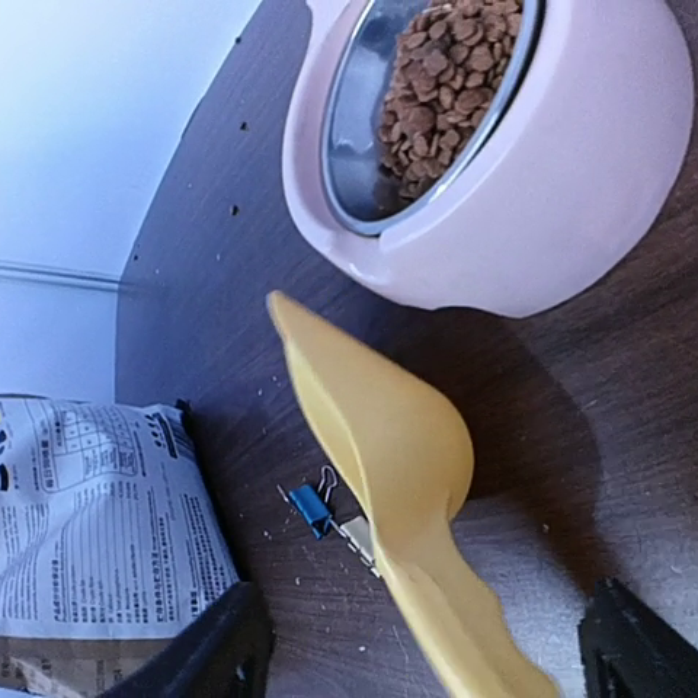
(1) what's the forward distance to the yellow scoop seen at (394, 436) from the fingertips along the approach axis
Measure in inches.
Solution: 1.9 inches
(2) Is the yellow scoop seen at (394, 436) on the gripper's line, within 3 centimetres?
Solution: yes
